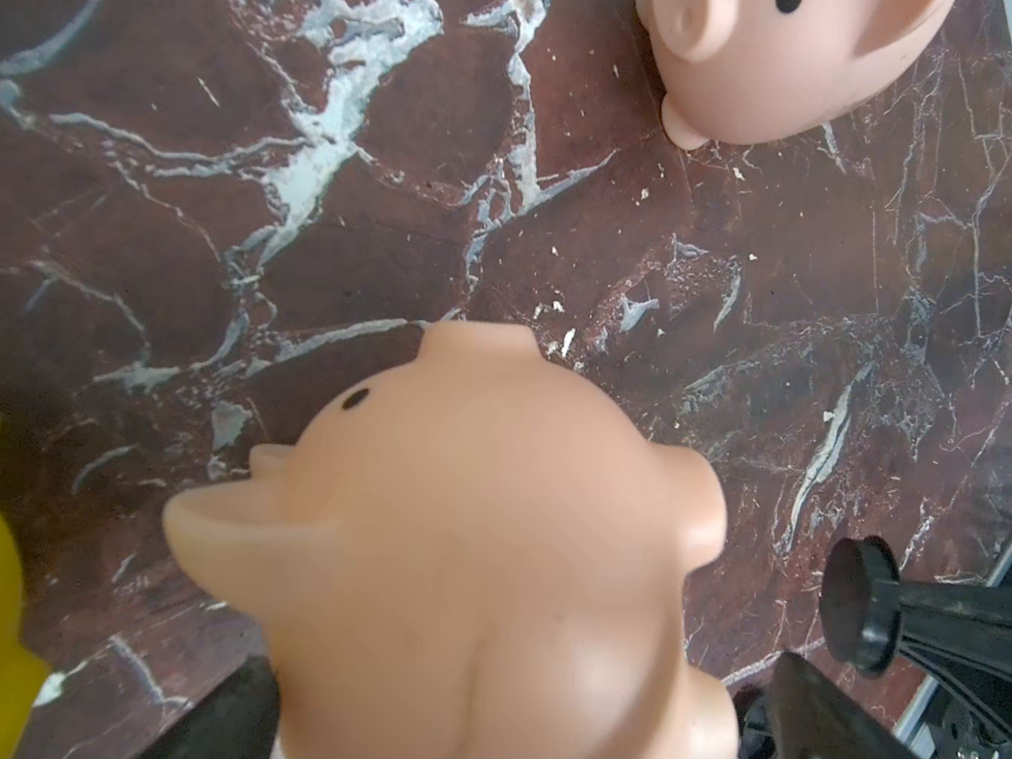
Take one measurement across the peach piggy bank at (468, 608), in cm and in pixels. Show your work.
Actual size ≈ 10.1 cm
Opposite edges: (281, 712), (714, 474)
Size in the image = sqrt((714 - 281)^2 + (712 - 474)^2) = 494 px
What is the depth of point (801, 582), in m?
0.278
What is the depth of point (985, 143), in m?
0.386
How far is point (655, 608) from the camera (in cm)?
9.9
